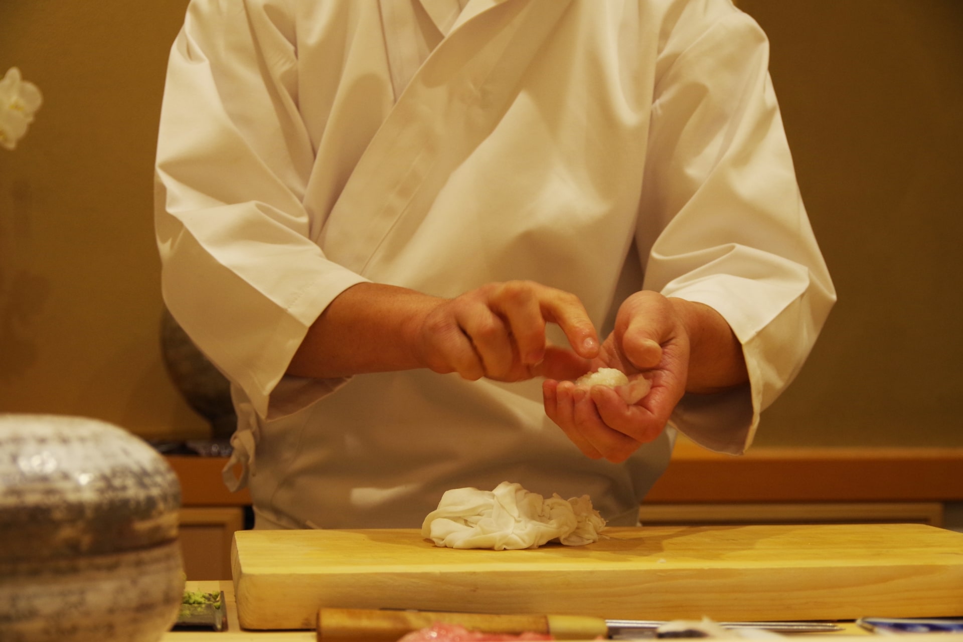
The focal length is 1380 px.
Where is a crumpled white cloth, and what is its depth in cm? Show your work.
Location: (510, 520)
Edge pixels: (426, 518), (603, 520)
Span in pixels = √((603 - 426)² + (520 - 518)²) = 177 px
Physical span ≈ 16.5 cm
Depth = focal length × physical span / span in pixels = 1380 × 16.5 / 177 = 128.6 cm
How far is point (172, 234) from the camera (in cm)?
138.5
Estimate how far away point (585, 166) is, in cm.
148.7
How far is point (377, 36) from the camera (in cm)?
146.6
